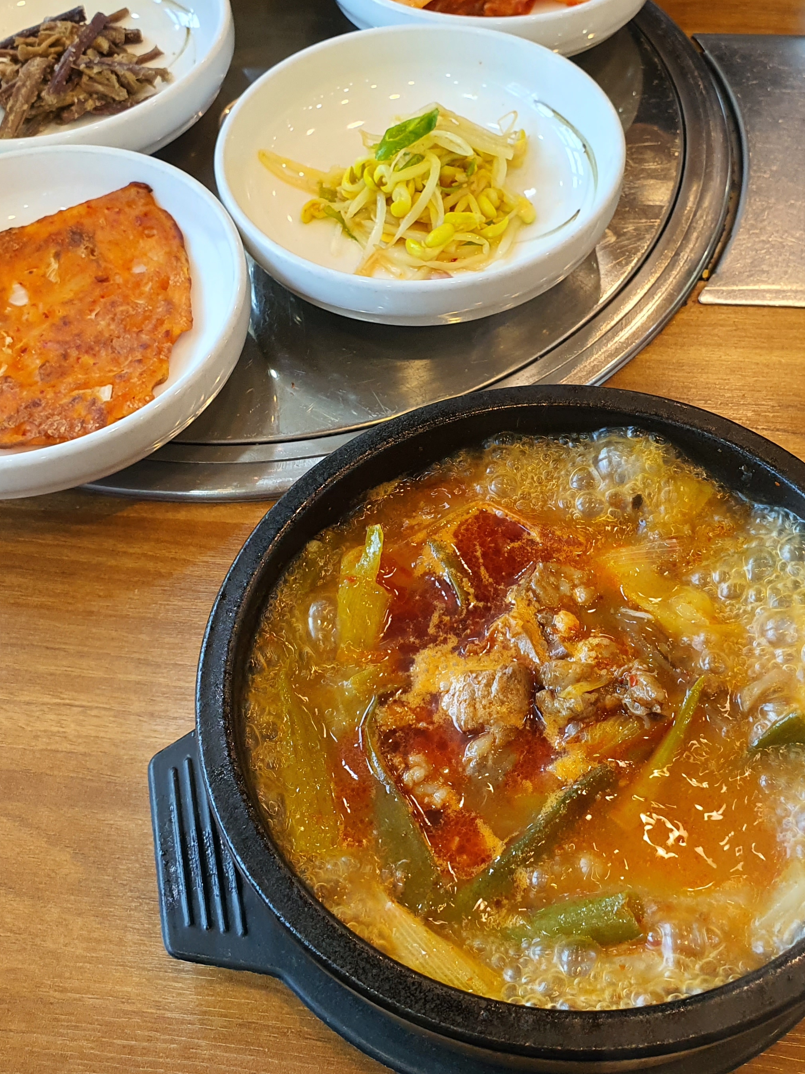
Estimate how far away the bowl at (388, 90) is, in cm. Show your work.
Opposite edges: (215, 174), (624, 174)
Physical span ≈ 15.0 cm
Span in pixels = 624 − 215 = 409 px
Focal length ≈ 1200 px
Depth = focal length × physical span / span in pixels = 1200 × 15.0 / 409 = 44.0 cm
